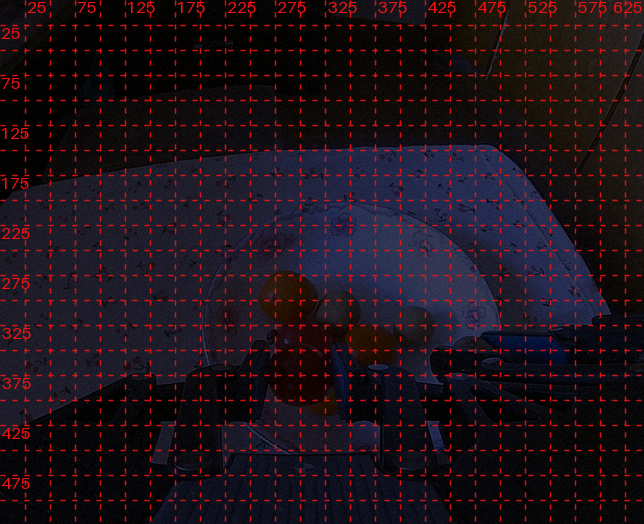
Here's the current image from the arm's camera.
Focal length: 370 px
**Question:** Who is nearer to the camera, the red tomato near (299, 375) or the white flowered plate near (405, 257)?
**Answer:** The red tomato.

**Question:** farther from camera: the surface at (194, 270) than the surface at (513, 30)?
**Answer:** No.

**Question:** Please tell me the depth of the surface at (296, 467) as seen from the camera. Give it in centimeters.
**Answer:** Around 6.0 centimeters.

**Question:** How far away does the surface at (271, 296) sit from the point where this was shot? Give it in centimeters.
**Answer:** Around 22.6 centimeters.

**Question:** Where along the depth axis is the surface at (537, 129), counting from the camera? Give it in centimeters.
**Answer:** Around 76.3 centimeters.

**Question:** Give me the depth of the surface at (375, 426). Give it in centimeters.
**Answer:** Around 20.3 centimeters.

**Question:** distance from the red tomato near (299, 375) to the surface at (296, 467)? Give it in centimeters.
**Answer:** Around 7.9 centimeters.

